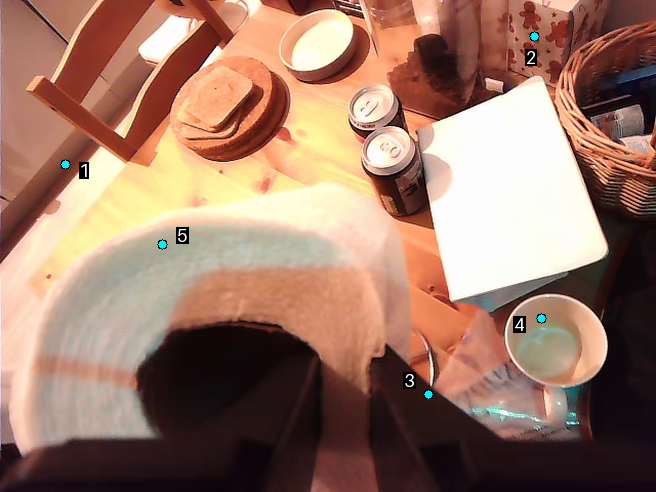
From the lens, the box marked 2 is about 22 inches away.
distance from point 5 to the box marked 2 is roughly 23 inches
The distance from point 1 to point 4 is 88 inches.
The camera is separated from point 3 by 4 inches.
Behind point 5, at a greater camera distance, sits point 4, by 13 inches.
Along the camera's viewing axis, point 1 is 84 inches out.
